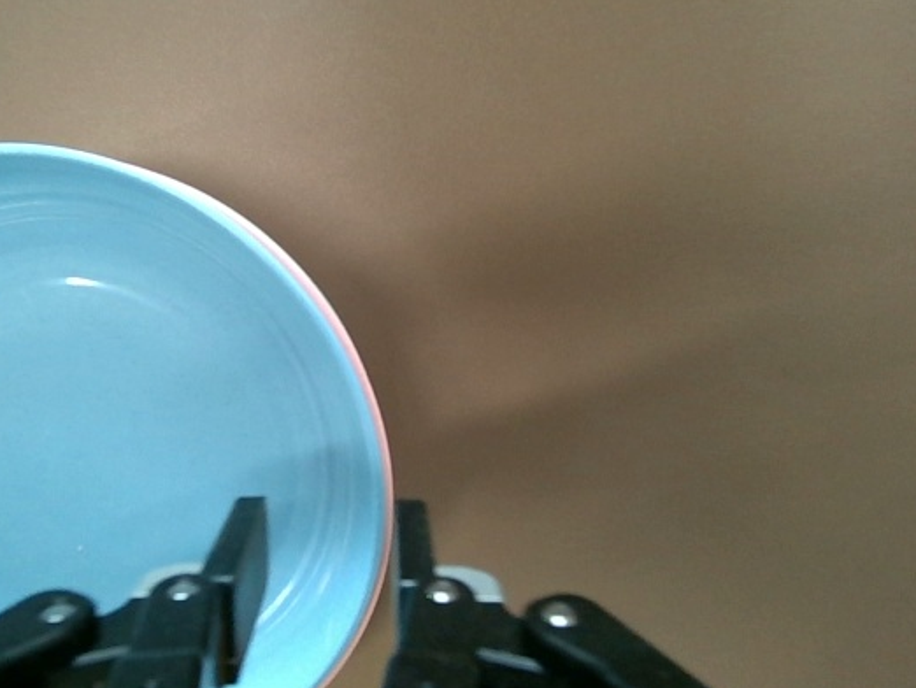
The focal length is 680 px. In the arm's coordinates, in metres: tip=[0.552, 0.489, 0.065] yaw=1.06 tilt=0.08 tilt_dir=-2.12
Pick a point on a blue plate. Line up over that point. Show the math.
Blue plate: pixel (67, 357)
Where the gripper would land: (351, 479)
Gap right in the image ≈ -0.096 m
Gap up in the image ≈ 0.034 m
Image right, in the arm's axes = (cos(yaw), sin(yaw)) = (cos(1.06), sin(1.06)) = (0.489, 0.872)
Image up, in the arm's axes = (-sin(yaw), cos(yaw)) = (-0.872, 0.489)
Move = gap right × image right + gap up × image up = -0.096 × (0.489, 0.872) + 0.034 × (-0.872, 0.489) = (-0.077, -0.067) m
Target = tip + move = (0.552, 0.489) + (-0.077, -0.067) = (0.475, 0.422) m
Length of the move = √((-0.077)² + (-0.067)²) = 0.102 m
Already lined up (within 0.02 m)? 0.102 ≥ 0.02, so no
